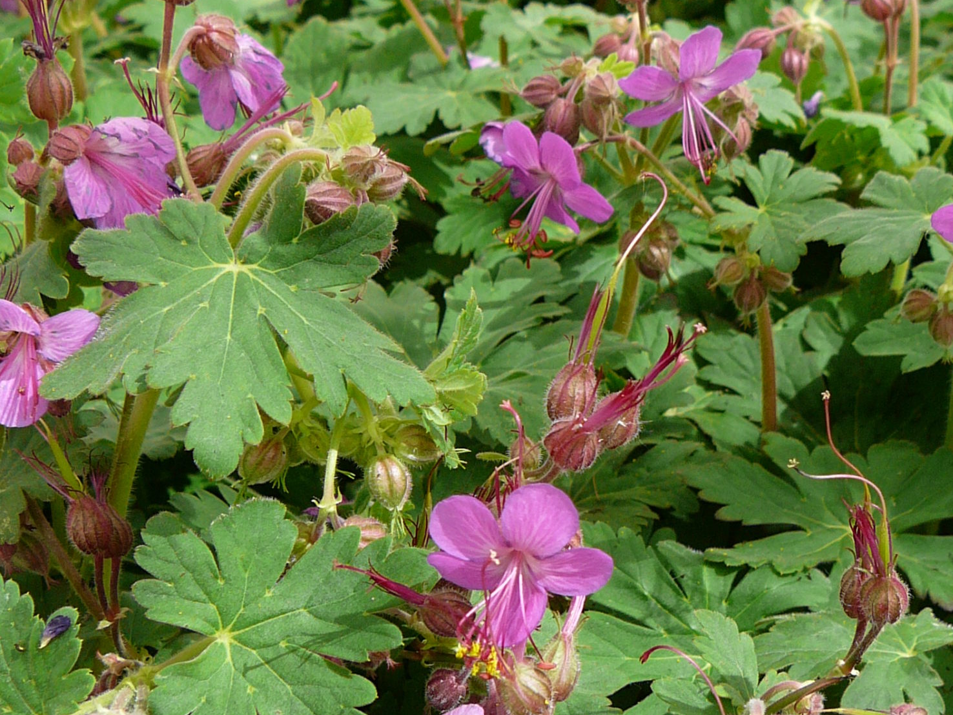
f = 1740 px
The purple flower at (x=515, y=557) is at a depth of twenty-five centimetres.
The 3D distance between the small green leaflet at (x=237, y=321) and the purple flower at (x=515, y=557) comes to six centimetres.
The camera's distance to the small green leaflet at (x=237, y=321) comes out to twenty-seven centimetres.
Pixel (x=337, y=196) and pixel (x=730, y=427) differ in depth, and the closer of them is pixel (x=337, y=196).
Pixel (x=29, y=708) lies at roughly twenty-six centimetres from the camera.
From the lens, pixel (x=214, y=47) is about twenty-nine centimetres away.
